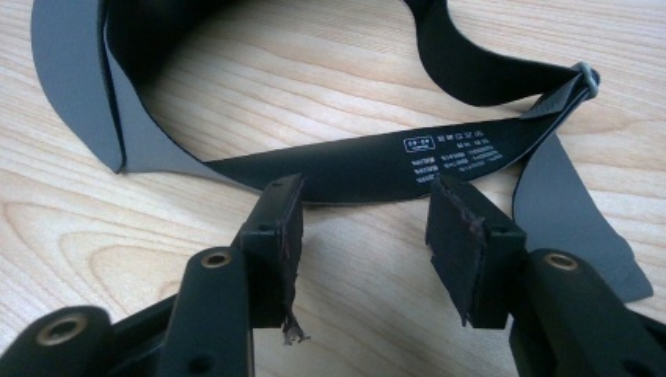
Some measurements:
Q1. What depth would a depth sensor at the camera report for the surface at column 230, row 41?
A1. Around 6.6 inches.

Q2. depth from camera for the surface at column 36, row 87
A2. Looks like 6.3 inches.

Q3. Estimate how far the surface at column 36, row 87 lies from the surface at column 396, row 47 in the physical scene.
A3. 6.7 inches or so.

